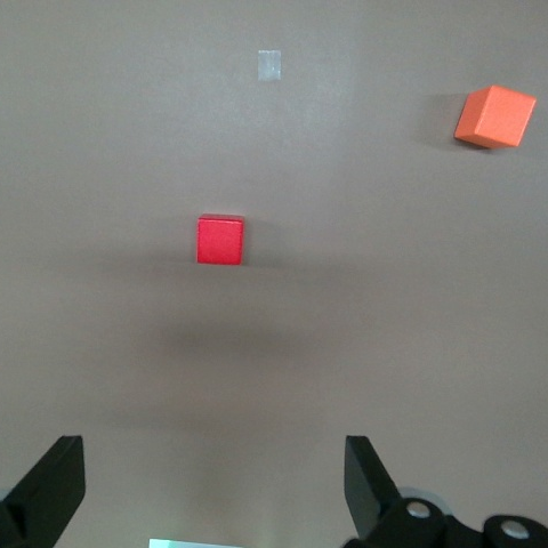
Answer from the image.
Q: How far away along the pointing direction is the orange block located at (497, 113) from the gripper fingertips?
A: approx. 29.7 centimeters
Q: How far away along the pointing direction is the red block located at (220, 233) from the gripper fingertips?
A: approx. 31.7 centimeters
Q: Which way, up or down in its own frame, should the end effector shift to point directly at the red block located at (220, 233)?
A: up
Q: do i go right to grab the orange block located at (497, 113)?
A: yes
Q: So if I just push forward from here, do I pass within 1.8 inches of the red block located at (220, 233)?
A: no
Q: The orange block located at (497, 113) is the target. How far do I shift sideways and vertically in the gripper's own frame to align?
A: right: 26.6 centimeters, up: 20.4 centimeters
